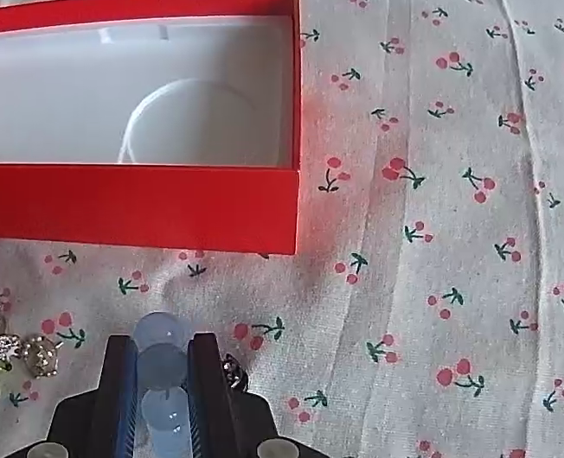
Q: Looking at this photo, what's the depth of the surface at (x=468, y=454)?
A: Roughly 0.175m
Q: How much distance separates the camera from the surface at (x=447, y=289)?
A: Roughly 0.202m
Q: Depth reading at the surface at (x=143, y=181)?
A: Roughly 0.168m
